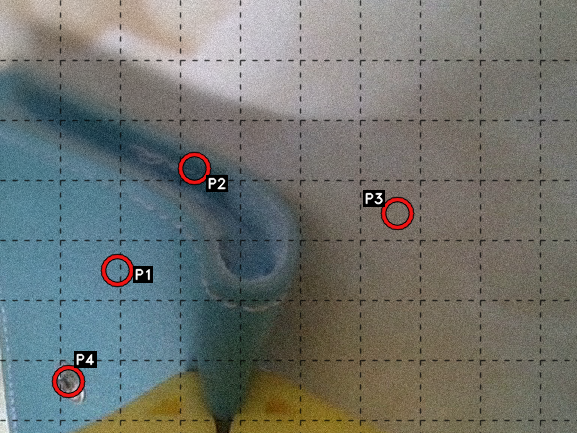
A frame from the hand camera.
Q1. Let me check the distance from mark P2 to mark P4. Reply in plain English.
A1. Estimated: 5.4 centimeters.

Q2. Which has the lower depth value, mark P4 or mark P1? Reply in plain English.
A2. Should be mark P1.

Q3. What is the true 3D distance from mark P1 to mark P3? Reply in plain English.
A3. Roughly 4.3 centimeters in a straight line.

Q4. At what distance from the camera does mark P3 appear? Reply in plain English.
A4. That's 7.7 centimeters.

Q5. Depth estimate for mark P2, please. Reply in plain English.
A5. Roughly 9.0 centimeters.

